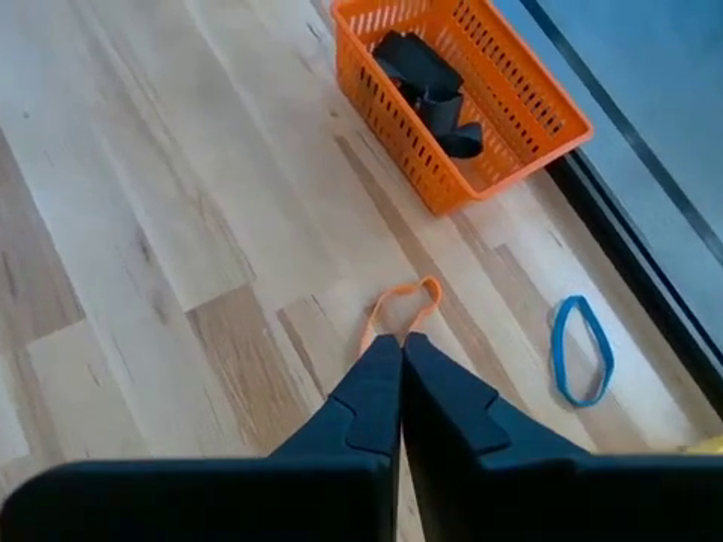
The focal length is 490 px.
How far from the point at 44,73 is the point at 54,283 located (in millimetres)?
135

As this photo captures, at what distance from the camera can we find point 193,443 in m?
0.24

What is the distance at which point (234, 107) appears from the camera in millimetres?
316

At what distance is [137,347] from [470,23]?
30.2 centimetres

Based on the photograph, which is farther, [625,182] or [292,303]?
[625,182]

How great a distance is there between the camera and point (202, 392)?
0.827 ft

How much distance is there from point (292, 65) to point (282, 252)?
14.2cm

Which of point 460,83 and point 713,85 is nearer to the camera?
point 460,83

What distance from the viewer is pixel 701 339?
1.080ft

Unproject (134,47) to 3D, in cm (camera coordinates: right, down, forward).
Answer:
(-14.7, -14.5, 31.3)

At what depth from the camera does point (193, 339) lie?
10.24 inches

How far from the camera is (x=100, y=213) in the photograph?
0.887 ft

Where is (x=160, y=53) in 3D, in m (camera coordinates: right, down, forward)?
(-0.131, -0.142, 0.316)

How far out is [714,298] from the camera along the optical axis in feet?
5.11

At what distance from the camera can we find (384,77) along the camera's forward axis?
283mm

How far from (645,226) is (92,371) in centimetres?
172.6

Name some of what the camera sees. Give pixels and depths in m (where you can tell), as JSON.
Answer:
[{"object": "red-orange basket", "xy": [428, 76], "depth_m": 0.323}, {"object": "blue band", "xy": [579, 354]}, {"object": "orange band", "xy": [405, 303]}]
